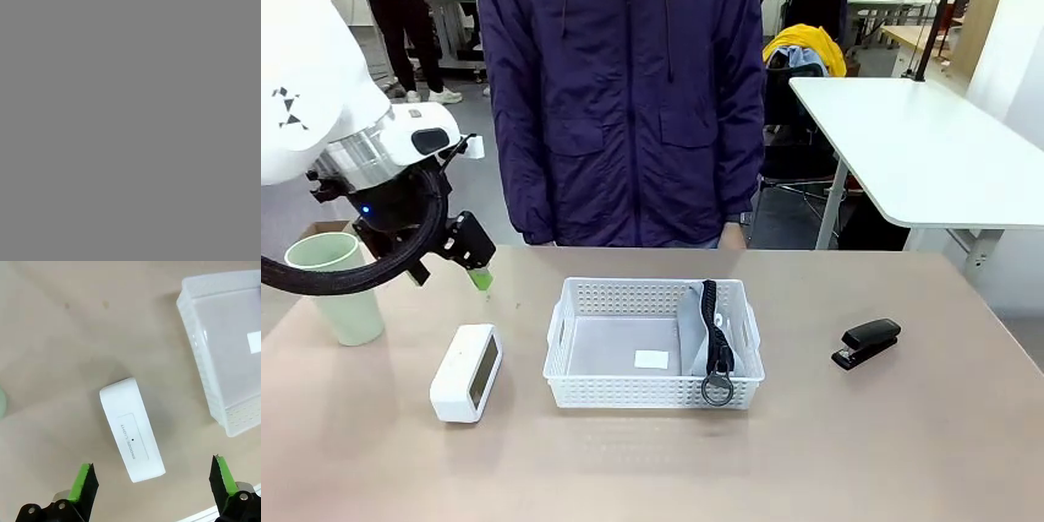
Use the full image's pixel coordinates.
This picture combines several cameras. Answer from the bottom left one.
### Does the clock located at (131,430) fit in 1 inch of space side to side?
No.

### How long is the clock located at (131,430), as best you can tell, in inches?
5.3 inches.

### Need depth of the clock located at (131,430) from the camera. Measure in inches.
9.9 inches.

